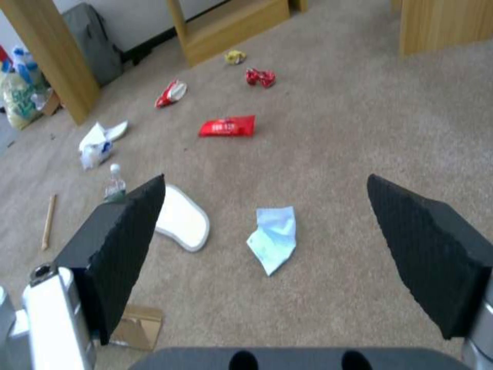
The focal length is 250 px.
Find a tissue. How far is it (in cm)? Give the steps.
Location: (274, 238)
Opposite edges: (246, 242), (296, 240)
Apparent size = sqrt((296 - 246)^2 + (242 - 240)^2) = 50 px
Real size ≈ 11.0 cm
Depth = focal length * real size / apparent size = 250 * 11.0 / 50 = 55.0 cm
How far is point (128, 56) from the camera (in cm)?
182.6
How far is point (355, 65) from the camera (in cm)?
86.3
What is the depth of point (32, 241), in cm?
87.0
